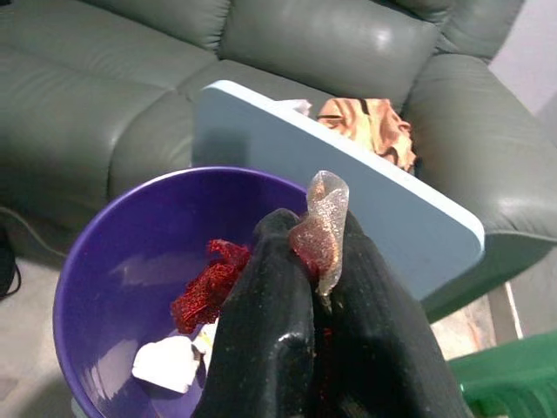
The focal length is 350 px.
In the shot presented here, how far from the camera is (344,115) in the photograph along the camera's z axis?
80.4 cm

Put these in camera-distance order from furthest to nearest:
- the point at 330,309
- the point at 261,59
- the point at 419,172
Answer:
the point at 261,59 → the point at 419,172 → the point at 330,309

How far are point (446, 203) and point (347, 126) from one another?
44.9 cm

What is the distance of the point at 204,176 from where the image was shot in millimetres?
397

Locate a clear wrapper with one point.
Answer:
[322,219]

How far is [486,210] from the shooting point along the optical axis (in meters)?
0.563

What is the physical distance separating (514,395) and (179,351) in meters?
0.492

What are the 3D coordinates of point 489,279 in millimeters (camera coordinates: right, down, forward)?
(400, 141, 658)

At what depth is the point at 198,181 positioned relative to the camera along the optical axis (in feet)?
1.304

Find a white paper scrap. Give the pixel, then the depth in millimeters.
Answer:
(163, 361), 492 millimeters

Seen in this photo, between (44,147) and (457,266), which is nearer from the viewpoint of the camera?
(457,266)

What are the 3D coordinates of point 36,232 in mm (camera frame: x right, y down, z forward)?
(-587, 69, 869)

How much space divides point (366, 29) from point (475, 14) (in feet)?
0.897

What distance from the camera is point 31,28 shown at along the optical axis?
84.2 cm

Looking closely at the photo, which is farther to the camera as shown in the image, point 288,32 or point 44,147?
point 288,32

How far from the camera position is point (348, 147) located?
0.395 m

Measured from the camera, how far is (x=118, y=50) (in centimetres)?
83.6

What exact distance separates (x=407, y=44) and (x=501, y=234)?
570 millimetres

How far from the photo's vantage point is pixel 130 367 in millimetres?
453
